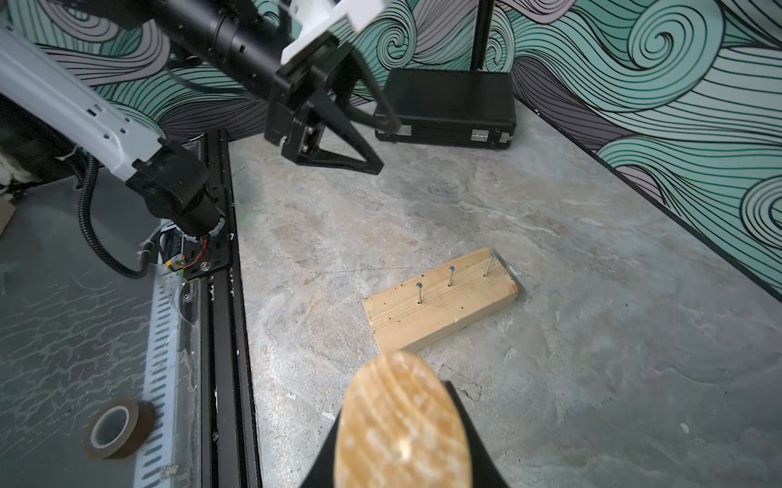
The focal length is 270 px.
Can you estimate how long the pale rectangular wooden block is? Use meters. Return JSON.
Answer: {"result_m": 0.204}
